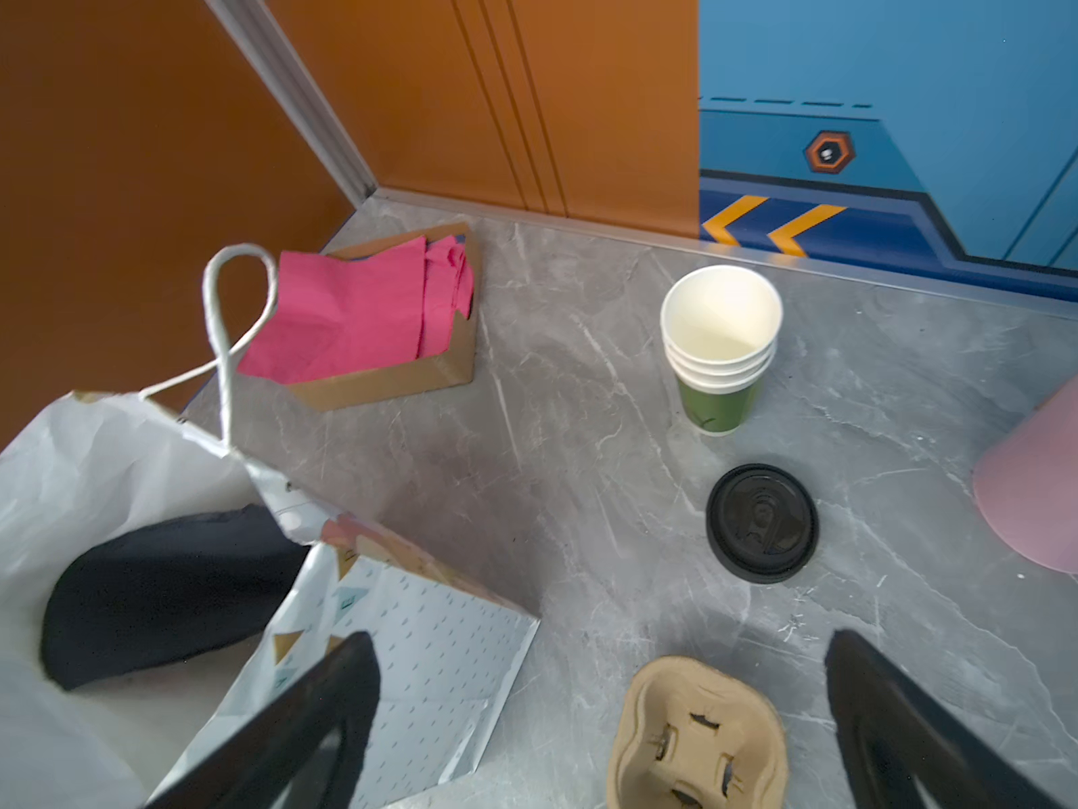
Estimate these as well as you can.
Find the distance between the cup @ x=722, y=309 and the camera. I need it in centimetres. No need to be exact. approx. 36 centimetres
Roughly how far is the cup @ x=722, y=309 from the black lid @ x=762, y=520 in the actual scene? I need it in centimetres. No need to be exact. approx. 16 centimetres
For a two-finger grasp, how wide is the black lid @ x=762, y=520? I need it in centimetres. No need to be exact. approx. 9 centimetres
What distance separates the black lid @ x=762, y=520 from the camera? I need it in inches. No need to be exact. approx. 15 inches
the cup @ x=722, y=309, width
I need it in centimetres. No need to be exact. approx. 8 centimetres
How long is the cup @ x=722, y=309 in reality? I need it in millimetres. approx. 137 millimetres
